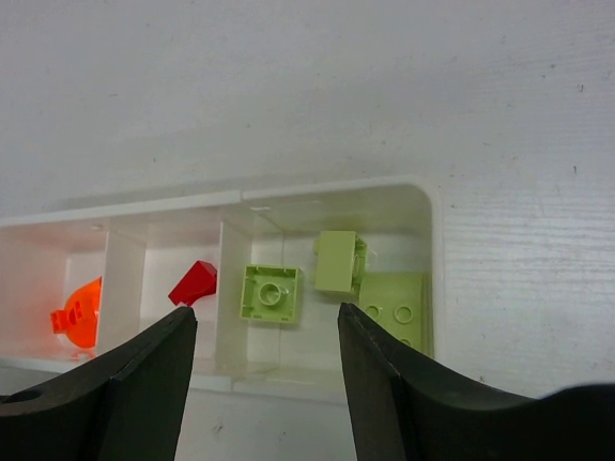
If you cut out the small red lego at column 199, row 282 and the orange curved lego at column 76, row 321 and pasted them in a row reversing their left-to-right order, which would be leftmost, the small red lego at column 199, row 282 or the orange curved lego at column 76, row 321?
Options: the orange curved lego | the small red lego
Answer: the small red lego
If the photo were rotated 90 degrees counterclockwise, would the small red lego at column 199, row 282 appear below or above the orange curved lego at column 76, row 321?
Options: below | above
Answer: above
